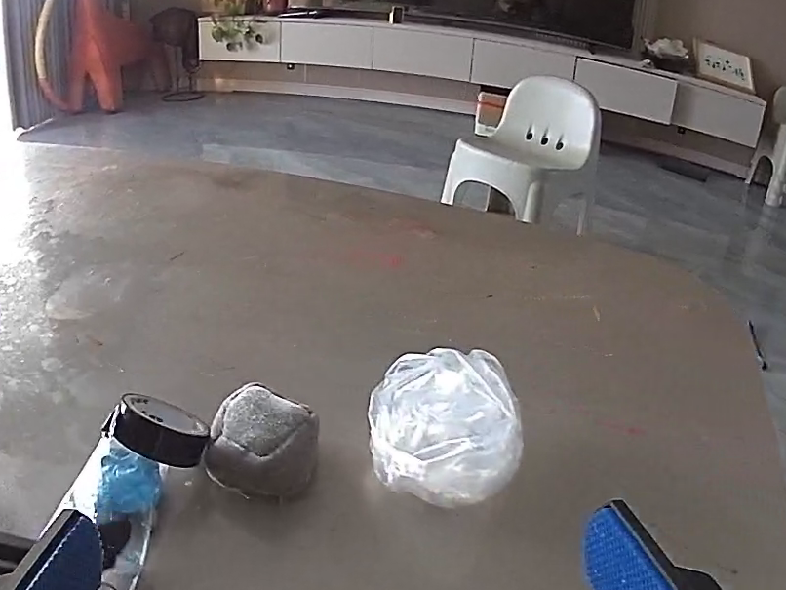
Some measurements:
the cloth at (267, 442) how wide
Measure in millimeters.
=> 56 mm
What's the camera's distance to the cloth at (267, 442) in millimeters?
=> 272 mm
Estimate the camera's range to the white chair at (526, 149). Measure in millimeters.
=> 1376 mm
